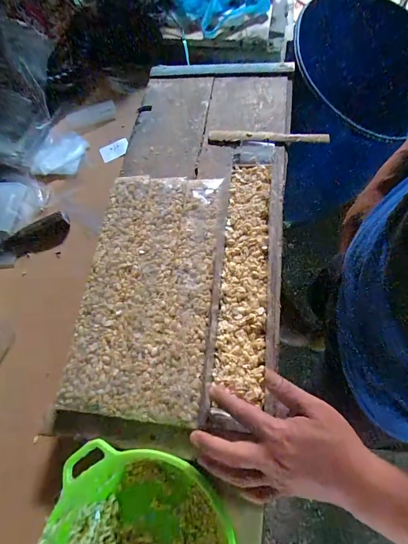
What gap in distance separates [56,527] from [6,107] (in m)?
0.764

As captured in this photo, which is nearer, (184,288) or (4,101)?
(184,288)

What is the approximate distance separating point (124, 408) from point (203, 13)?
87.4 centimetres

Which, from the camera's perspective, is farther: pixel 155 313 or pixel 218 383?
pixel 155 313

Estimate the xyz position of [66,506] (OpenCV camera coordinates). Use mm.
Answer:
(-156, 267, 345)

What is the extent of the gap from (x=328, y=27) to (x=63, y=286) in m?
1.122

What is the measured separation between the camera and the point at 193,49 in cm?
73.3

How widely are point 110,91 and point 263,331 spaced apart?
2.374ft

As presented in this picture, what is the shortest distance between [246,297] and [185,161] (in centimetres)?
30.7

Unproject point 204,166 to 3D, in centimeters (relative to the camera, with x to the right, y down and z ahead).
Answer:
(0.0, -19.7, 56.8)

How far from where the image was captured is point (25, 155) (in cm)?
67.2

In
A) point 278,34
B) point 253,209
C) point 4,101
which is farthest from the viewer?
point 278,34

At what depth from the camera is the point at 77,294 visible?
55.4 centimetres

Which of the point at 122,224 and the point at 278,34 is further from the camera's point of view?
the point at 278,34

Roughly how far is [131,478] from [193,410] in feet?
0.466

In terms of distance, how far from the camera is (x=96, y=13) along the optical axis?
0.854 m

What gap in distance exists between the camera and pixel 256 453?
0.301m

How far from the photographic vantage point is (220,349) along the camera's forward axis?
0.389 m

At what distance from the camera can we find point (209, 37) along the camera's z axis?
735 mm

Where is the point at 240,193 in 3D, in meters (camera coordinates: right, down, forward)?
(0.058, -0.125, 0.483)

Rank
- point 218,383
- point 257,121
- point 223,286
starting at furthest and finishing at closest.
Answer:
point 257,121
point 223,286
point 218,383

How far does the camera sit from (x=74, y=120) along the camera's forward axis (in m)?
0.700

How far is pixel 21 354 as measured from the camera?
50.8 cm
